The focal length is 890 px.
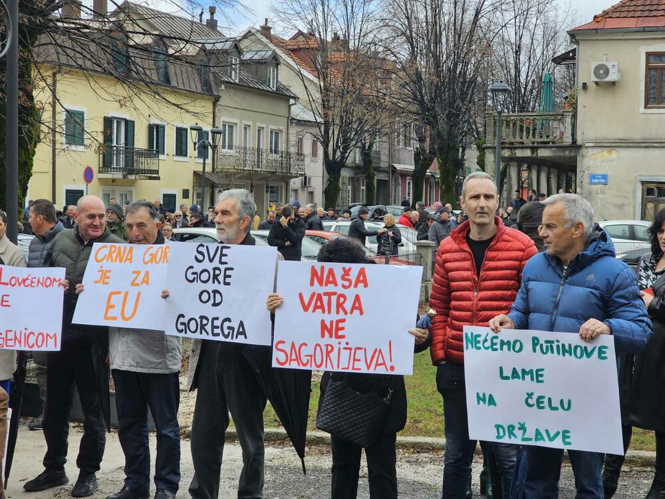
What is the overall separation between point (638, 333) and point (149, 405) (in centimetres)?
330

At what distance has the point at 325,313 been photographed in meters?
5.25

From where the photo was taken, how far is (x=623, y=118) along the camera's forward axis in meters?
32.2

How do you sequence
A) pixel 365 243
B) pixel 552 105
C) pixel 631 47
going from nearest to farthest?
1. pixel 365 243
2. pixel 631 47
3. pixel 552 105

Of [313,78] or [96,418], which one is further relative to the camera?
[313,78]

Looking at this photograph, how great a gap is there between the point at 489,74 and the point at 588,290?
47.1m

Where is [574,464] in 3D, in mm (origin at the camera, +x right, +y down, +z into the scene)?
(1277, 1130, 4691)

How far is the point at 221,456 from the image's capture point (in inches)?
222

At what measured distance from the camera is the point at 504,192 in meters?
50.0

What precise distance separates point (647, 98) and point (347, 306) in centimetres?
2954

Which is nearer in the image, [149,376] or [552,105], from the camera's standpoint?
[149,376]

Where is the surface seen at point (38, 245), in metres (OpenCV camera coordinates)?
(-3.00, -0.04, 9.09)

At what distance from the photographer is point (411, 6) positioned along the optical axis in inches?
1634

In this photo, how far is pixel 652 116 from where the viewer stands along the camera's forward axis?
3183cm

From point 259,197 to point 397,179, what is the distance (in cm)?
2020

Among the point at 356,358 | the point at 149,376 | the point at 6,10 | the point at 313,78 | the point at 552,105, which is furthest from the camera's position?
the point at 313,78

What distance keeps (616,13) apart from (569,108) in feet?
12.3

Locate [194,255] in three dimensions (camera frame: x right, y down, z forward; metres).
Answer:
(-0.88, 0.04, 5.68)

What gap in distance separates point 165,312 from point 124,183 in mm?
36275

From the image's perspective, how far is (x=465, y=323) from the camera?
521cm

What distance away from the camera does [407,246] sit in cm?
2231

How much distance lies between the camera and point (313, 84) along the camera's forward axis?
189 feet
